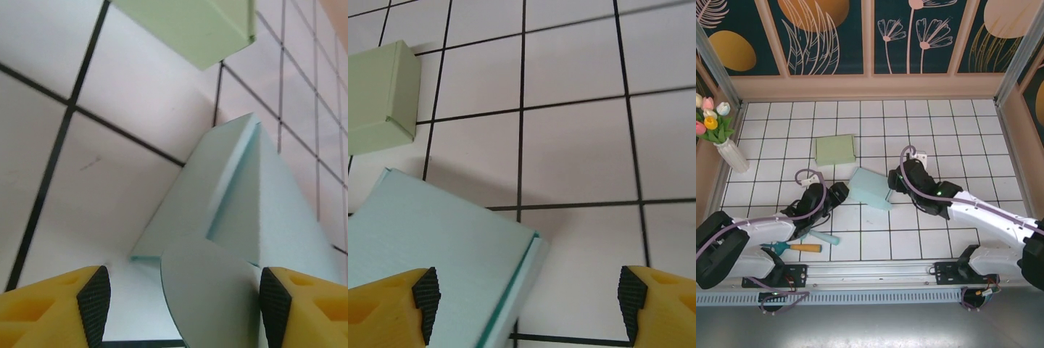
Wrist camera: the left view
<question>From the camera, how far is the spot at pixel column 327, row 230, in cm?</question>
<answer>34.3 cm</answer>
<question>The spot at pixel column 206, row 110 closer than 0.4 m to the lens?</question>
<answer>Yes</answer>
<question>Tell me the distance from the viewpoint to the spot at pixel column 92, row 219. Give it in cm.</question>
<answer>13.3 cm</answer>
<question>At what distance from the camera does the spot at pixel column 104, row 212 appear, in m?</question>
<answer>0.137 m</answer>
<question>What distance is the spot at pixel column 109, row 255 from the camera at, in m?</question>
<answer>0.136 m</answer>
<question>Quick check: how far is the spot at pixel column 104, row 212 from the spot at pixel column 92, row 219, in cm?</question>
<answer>0.7 cm</answer>
